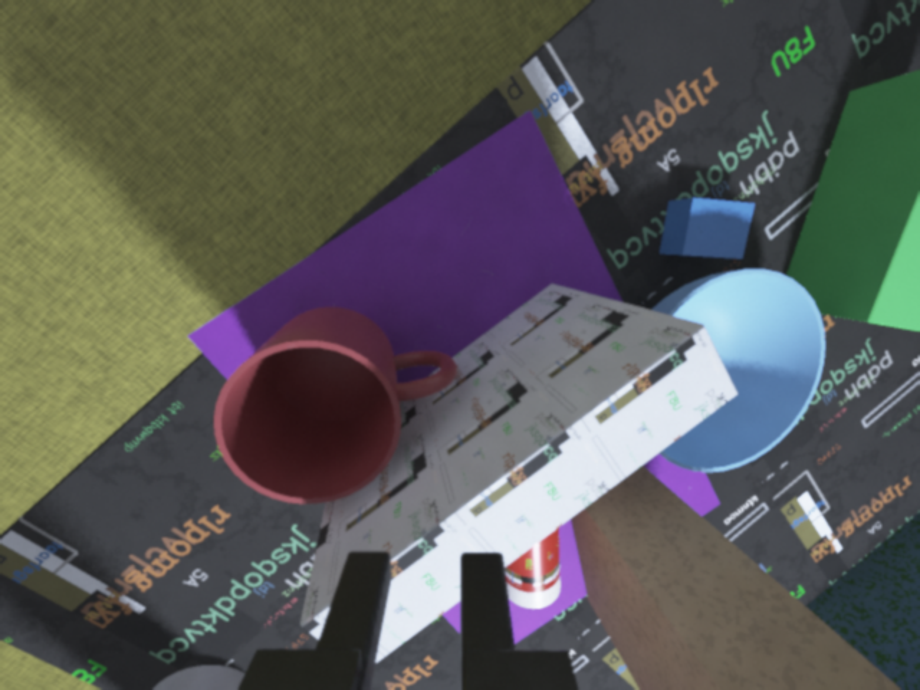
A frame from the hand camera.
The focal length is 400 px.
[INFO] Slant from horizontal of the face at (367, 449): 90 degrees
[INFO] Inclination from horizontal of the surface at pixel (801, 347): 76 degrees
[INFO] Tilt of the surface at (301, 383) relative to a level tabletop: 0 degrees
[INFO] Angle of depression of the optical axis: 72 degrees
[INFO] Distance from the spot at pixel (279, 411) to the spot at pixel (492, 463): 16 cm
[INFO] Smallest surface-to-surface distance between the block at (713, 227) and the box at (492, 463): 8 cm
